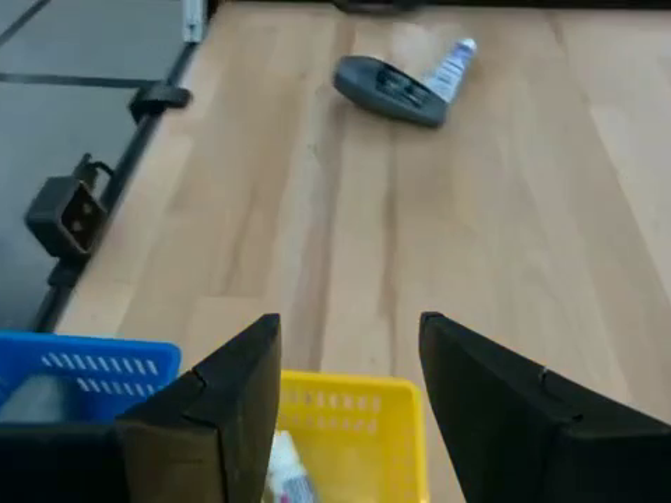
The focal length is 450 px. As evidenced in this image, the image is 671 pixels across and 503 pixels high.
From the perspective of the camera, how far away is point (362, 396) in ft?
0.740

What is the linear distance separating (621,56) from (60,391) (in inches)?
24.35

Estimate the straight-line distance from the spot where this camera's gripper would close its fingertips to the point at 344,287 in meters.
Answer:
0.214

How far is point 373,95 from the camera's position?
42.3 cm

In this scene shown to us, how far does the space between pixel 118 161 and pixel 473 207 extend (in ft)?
1.030

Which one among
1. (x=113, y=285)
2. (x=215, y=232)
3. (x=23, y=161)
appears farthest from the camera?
(x=23, y=161)

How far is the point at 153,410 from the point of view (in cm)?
6.0

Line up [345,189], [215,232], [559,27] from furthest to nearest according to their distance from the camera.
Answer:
[559,27] > [345,189] > [215,232]

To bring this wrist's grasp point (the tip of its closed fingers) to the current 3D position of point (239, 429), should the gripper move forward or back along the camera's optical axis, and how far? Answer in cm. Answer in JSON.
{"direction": "back", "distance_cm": 4.5}

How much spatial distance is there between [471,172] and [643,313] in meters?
0.165

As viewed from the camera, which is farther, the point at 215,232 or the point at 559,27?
the point at 559,27

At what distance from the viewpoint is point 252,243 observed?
0.346 metres

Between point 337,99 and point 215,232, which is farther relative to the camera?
point 337,99

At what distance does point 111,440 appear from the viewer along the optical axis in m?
0.034

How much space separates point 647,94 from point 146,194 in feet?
1.637

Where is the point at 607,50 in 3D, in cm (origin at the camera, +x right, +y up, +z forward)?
(30.5, 22.6, 53.0)

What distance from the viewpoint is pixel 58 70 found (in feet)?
6.621

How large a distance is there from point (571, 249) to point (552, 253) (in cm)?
1.5

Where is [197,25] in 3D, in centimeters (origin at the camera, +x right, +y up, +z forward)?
(-16.7, 27.3, 53.8)

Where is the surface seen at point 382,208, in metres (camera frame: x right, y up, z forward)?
(0.037, 0.034, 0.372)

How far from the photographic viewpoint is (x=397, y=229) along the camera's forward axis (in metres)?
0.358

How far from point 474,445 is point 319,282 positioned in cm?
24.8

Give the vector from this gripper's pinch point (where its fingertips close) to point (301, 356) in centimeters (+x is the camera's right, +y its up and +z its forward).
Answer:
(-2.6, -4.8, 18.0)

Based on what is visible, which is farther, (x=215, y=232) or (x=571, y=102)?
(x=571, y=102)

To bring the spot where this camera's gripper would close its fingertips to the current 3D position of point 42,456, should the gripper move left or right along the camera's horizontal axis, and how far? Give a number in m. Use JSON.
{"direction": "left", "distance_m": 0.026}

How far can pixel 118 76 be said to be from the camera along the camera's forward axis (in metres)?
1.960

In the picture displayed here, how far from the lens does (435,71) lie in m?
0.476
